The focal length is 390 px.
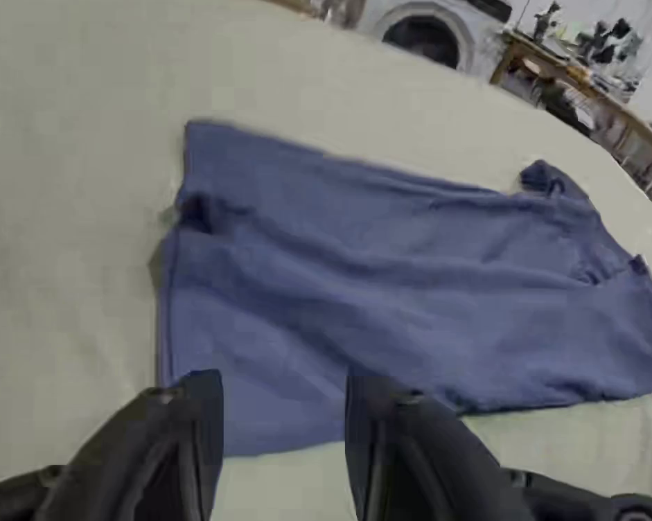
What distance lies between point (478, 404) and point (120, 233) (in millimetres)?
270

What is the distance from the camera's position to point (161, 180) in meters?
0.28

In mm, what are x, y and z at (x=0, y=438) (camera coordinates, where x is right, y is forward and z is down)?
(-146, 131, 91)

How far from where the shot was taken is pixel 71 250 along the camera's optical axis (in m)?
0.21

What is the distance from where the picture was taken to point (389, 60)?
2.691 ft

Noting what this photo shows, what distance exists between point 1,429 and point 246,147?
293mm

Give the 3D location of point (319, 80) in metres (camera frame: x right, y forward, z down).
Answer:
(-0.006, 0.553, -0.270)

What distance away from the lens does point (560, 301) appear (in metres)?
0.39

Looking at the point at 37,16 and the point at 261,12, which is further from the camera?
the point at 261,12

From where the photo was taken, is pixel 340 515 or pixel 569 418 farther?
pixel 569 418

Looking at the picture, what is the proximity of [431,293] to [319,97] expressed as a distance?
326 mm

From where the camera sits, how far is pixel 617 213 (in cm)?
72.6

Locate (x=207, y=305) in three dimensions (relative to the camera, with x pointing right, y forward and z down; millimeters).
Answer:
(-69, 226, 28)

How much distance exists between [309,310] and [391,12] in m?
1.49

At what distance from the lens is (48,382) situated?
0.16 m

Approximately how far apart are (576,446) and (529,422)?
61mm

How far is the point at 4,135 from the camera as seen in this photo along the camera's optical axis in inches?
9.25

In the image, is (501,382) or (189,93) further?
(189,93)

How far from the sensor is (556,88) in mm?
3882

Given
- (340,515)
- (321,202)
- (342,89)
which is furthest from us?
(342,89)

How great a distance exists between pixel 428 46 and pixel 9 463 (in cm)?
174.8

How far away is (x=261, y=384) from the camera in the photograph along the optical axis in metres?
0.21

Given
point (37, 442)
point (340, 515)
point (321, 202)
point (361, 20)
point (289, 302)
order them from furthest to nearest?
1. point (361, 20)
2. point (321, 202)
3. point (289, 302)
4. point (340, 515)
5. point (37, 442)
